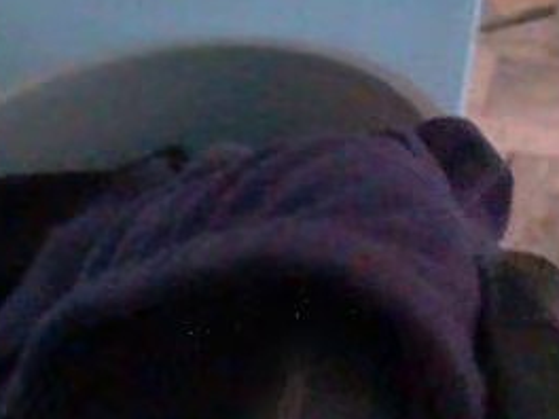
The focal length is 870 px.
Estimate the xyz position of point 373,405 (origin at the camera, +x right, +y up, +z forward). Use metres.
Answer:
(0.007, -0.014, 0.062)

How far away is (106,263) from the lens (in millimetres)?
92

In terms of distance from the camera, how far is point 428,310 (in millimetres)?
65

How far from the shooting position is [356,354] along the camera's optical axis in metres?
0.065

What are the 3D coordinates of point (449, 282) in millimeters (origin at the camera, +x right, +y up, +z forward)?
(14, -6, 71)

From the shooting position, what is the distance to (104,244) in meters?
0.094

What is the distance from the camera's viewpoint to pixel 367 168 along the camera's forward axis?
8.2cm

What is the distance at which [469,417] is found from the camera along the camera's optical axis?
62 millimetres

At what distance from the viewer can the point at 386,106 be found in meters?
0.538

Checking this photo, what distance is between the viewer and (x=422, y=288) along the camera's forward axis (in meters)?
0.067

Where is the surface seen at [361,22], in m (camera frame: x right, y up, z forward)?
(0.060, 0.137, 0.628)

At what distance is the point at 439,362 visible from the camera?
6.3cm
